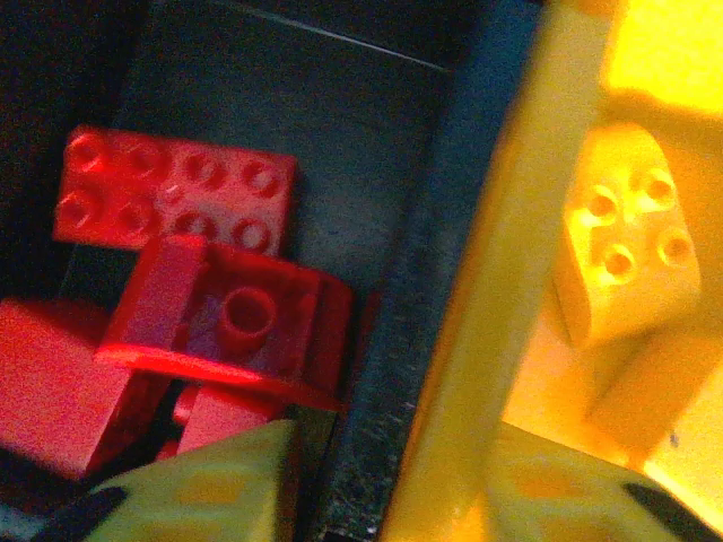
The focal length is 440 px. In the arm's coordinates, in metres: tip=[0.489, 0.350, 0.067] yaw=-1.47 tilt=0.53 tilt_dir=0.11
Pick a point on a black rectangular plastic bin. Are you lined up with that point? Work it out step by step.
Black rectangular plastic bin: pixel (339, 169)
Going straight down, the gripper lands at: (369, 439)
Error right in the image ≈ -0.009 m
Error up in the image ≈ 0.072 m
Image right, in the arm's axes = (cos(yaw), sin(yaw)) = (cos(-1.47), sin(-1.47)) = (0.101, -0.995)
Image up, in the arm's axes = (-sin(yaw), cos(yaw)) = (0.995, 0.101)
Move = error right · image right + error up · image up = -0.009 · (0.101, -0.995) + 0.072 · (0.995, 0.101) = (0.071, 0.016) m
Goal = tip + move = (0.489, 0.350) + (0.071, 0.016) = (0.560, 0.366) m
Length of the move = √(0.071² + 0.016²) = 0.073 m
Lined up (within 0.02 m)? 0.073 ≥ 0.02, so no
